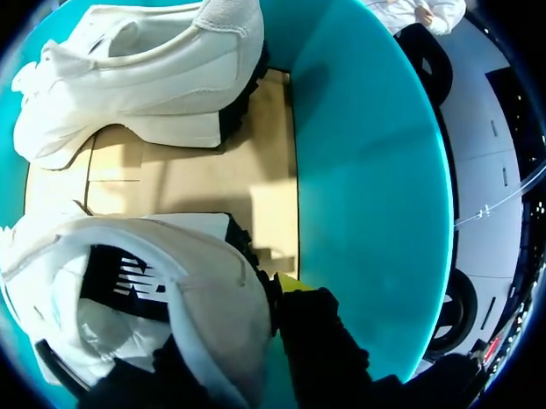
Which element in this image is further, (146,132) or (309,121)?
(309,121)

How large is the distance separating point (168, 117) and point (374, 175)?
13.4 centimetres

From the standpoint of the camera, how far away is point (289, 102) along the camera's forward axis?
182mm

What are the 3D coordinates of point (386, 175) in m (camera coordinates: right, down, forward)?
(0.058, -0.015, 0.081)

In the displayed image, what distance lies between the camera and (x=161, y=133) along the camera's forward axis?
0.392 ft

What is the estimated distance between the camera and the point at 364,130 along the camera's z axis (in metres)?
0.093

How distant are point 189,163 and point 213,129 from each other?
1.58 inches

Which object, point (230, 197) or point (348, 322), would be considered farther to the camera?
point (230, 197)

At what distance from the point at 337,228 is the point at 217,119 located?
0.113m

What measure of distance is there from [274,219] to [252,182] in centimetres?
3.9

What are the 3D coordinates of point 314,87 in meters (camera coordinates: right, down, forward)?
(0.038, -0.104, 0.138)

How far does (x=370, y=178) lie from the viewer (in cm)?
9.1

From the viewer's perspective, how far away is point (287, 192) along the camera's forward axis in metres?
0.172

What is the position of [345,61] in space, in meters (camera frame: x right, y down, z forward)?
(0.053, -0.102, 0.096)

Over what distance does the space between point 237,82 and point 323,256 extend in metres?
0.134

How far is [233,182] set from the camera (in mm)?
157

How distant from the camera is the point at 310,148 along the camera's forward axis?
5.99 inches

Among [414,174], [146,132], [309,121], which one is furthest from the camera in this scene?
[309,121]

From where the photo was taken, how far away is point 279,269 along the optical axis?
163 mm

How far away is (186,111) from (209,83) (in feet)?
0.091

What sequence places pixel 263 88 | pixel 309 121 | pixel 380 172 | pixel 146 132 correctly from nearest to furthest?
pixel 380 172 → pixel 146 132 → pixel 309 121 → pixel 263 88

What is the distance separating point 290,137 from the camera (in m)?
0.179
